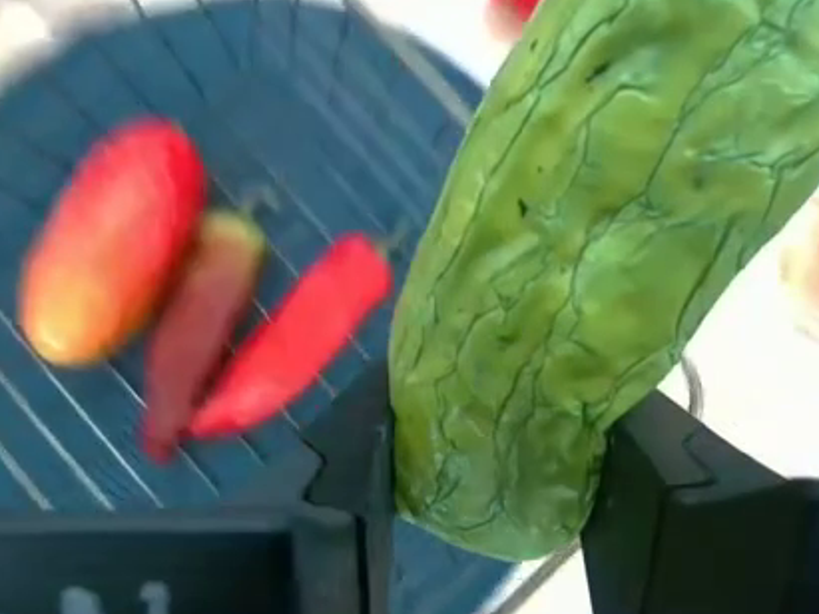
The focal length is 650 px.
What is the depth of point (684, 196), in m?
0.067
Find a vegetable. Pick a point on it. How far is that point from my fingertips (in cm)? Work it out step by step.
Where the fingertips would meet: pixel (467, 383), depth ≈ 10.9 cm
Vegetable: pixel (634, 210), depth ≈ 6.8 cm
Ahead = object depth - fingertip depth = 6.8 - 10.9 = -4.1 cm
Right of the fingertips ≈ 1.4 cm
Down from the fingertips ≈ -2.5 cm
Distance = √(ahead² + right² + down²) = √((-4.1)² + 1.4² + (-2.5)²) = 5.0 cm
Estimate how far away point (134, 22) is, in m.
0.363
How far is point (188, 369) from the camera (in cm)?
31.4
